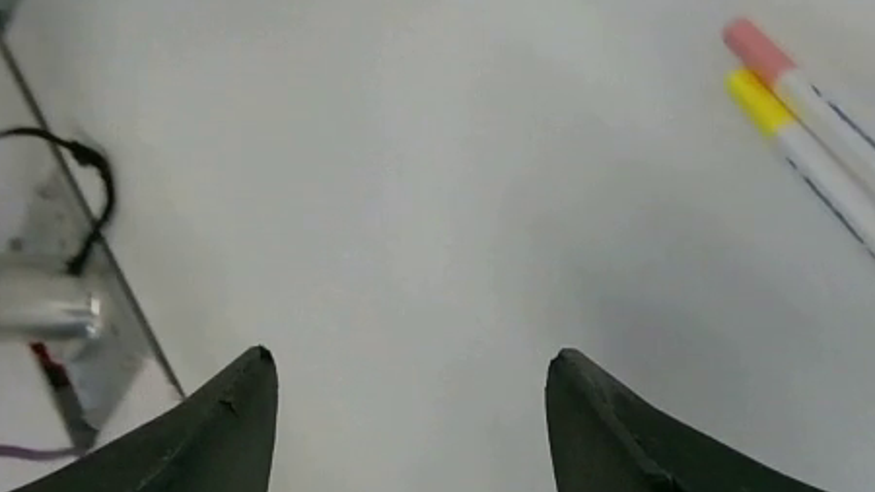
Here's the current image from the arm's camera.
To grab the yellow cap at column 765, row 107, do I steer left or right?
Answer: Right for the yellow cap at column 765, row 107.
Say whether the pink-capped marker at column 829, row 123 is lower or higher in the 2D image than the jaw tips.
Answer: The pink-capped marker at column 829, row 123 is higher in the 2D image.
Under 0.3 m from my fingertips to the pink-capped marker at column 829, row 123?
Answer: yes
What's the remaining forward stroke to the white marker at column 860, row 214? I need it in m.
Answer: 0.111 m.
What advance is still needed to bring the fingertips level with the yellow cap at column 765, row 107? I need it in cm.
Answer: The yellow cap at column 765, row 107: 15.5 cm.
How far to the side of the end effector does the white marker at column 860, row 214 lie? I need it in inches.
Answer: It comes to 6.4 in right.
